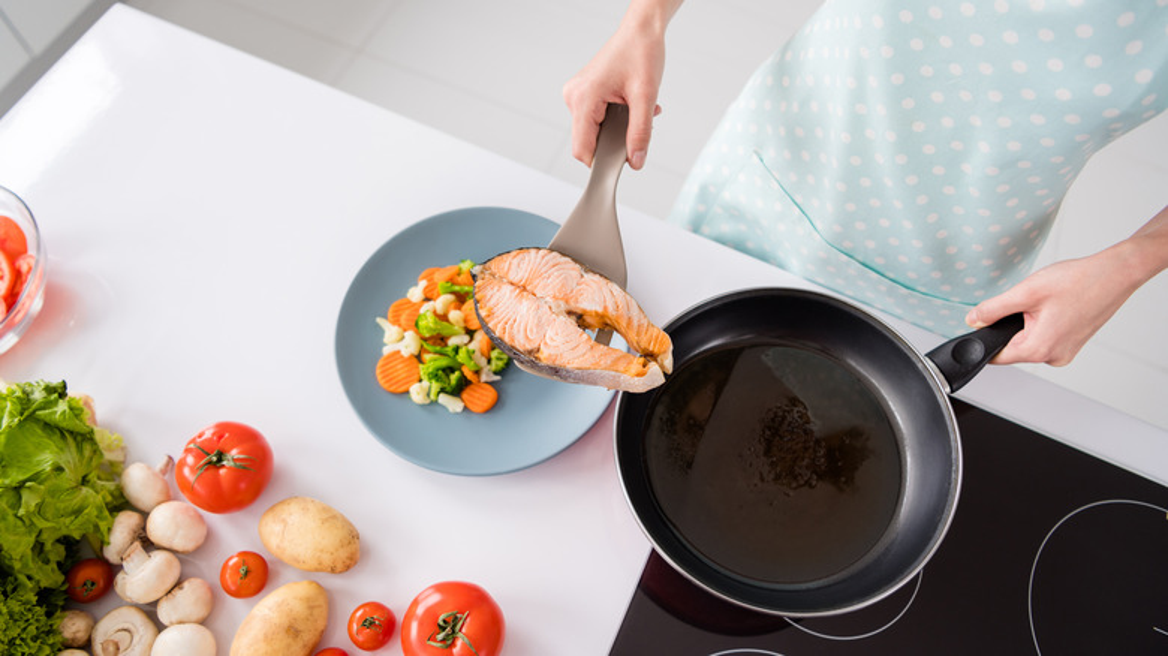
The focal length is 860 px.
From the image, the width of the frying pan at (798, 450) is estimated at 11 inches.
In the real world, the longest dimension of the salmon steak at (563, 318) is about 7 inches.
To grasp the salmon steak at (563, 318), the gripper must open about 4 inches.
